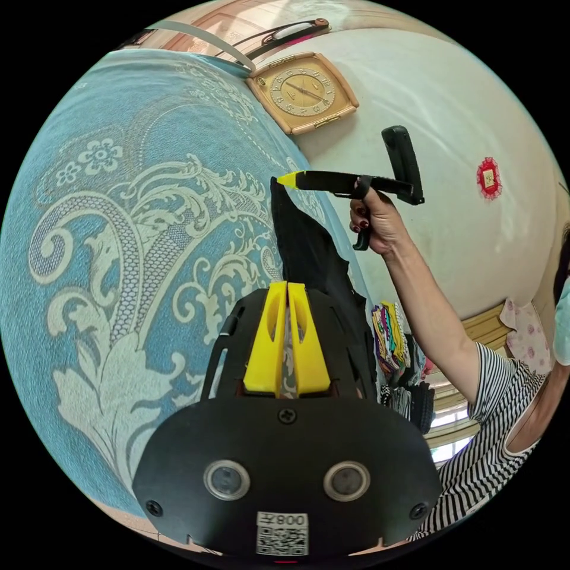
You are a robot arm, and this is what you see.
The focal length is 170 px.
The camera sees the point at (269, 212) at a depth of 26 centimetres.
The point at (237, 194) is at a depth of 20 centimetres.
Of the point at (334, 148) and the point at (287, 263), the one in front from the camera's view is the point at (287, 263).
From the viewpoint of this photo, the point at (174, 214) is 11 centimetres away.
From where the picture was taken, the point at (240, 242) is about 18 centimetres away.
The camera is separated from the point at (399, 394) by 115 centimetres.
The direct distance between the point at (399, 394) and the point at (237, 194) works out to 181 centimetres.
